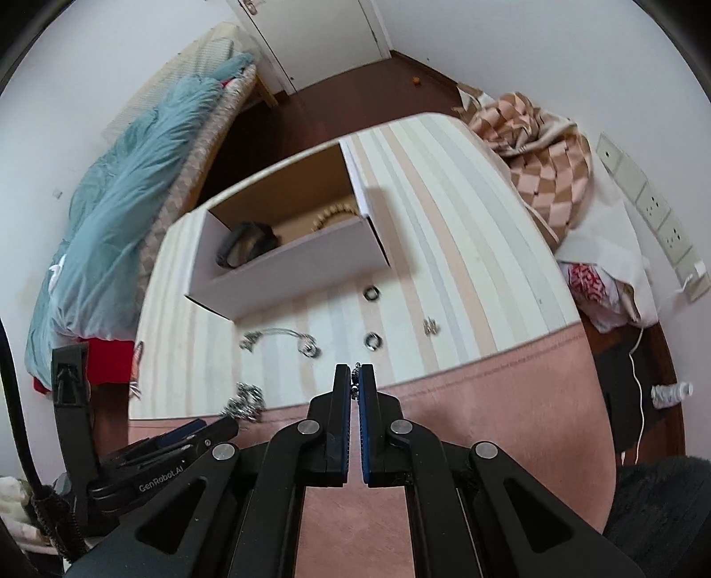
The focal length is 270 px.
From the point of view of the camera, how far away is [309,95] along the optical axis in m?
1.643

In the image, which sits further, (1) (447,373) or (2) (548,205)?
(2) (548,205)

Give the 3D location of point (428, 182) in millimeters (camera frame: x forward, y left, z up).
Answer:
(273, -82, 131)

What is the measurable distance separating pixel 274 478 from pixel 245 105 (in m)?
2.638

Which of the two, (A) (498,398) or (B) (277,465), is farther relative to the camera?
(A) (498,398)

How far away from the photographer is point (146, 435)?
0.268 metres

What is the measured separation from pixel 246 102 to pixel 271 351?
8.110ft

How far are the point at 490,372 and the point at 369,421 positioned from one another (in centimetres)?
14.1

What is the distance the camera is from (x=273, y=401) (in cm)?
22.9

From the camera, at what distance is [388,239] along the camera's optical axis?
259mm

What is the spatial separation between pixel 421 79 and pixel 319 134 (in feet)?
2.597

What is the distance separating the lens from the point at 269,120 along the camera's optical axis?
1644mm

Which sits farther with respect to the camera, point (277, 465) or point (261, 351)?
point (261, 351)

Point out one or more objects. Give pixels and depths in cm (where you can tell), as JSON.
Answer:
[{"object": "bead bracelet", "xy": [336, 217]}, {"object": "dark watch-like band", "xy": [245, 248]}, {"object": "blue quilt", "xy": [124, 214]}, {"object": "checked cloth", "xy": [542, 160], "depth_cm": 50.0}]

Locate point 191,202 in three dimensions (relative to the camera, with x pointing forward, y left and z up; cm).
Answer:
(67.4, 48.1, 29.9)

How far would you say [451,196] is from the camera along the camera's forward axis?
0.255 m

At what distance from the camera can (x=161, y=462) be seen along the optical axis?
0.371 feet

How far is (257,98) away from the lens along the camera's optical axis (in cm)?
176.1
